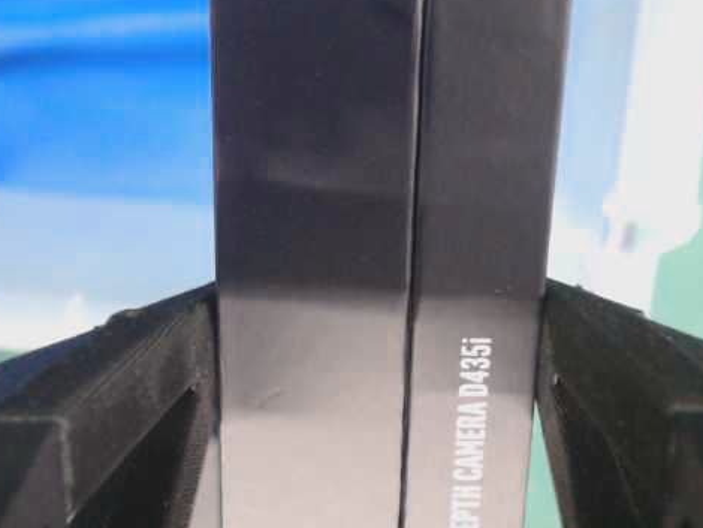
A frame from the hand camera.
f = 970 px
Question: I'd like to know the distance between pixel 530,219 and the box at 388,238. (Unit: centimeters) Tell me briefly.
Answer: About 2.1 centimetres.

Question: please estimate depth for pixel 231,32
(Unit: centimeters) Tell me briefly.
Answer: Looks like 12.5 centimetres.

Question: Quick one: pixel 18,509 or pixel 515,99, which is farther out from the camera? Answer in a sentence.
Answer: Pixel 515,99 is the more distant one.

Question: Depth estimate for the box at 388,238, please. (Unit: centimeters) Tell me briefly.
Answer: Roughly 13.5 centimetres from the viewpoint.

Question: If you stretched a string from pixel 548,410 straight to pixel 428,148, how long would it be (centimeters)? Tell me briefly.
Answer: Straight line: 4.2 centimetres.

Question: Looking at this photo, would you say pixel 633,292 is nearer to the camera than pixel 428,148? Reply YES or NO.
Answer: NO

